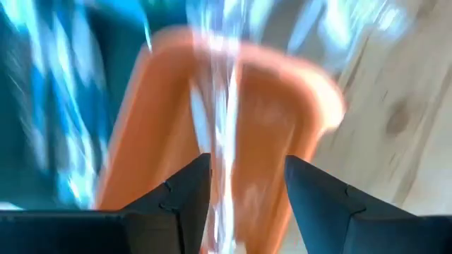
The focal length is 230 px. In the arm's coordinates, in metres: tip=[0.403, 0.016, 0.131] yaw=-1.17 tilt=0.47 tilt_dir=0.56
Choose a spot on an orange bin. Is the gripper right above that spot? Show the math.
Orange bin: at (291, 105)
Where the gripper would land: (247, 161)
Offset right in the image ≈ 0.041 m
Offset up in the image ≈ 0.052 m
Image right, in the arm's axes = (cos(yaw), sin(yaw)) = (cos(-1.17), sin(-1.17)) = (0.390, -0.921)
Image up, in the arm's axes = (-sin(yaw), cos(yaw)) = (0.921, 0.390)
Move = offset right · image right + offset up · image up = 0.041 · (0.390, -0.921) + 0.052 · (0.921, 0.390) = (0.064, -0.017) m
Goal = tip + move = (0.403, 0.016) + (0.064, -0.017) = (0.467, -0.001) m
Distance to move = √(0.064² + (-0.017)²) = 0.066 m
Lined up (within 0.02 m)? 0.066 ≥ 0.02, so no
